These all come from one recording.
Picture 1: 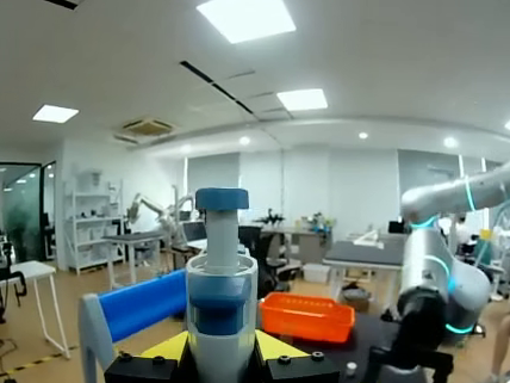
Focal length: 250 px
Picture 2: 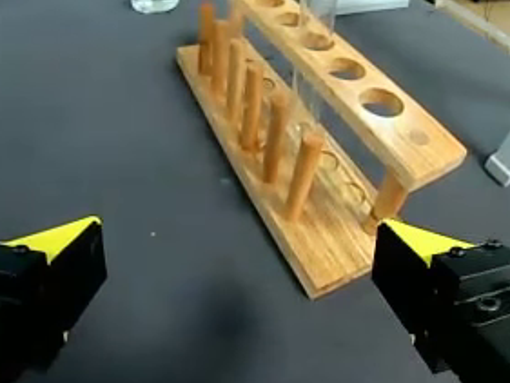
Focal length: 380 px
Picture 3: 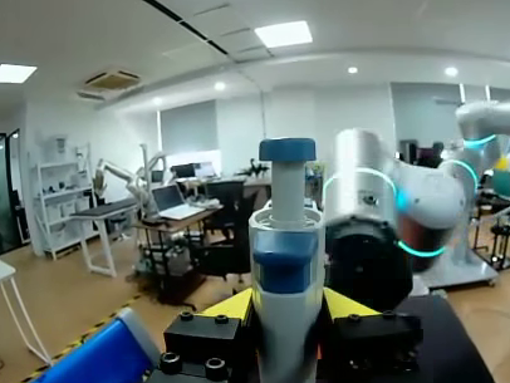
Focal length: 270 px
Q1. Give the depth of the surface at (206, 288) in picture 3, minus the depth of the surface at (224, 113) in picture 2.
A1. 2.12 metres.

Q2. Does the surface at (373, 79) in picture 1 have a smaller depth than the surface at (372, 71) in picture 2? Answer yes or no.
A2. No.

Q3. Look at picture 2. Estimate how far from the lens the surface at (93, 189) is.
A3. Roughly 0.23 metres.

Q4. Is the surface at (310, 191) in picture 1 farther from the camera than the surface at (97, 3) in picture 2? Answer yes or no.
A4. Yes.

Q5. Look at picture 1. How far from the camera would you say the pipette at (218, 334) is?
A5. Roughly 0.07 metres.

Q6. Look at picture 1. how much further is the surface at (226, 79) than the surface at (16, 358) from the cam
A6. Roughly 1.81 metres.

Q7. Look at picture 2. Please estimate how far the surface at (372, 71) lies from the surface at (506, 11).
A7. Roughly 3.42 metres.

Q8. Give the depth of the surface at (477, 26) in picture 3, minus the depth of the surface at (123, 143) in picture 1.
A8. -3.16 metres.

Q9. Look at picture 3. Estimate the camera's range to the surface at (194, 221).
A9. Roughly 2.15 metres.

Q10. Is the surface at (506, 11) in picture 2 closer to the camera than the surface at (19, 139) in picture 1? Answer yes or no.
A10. Yes.

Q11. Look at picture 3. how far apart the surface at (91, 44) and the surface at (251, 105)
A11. Roughly 3.63 metres.

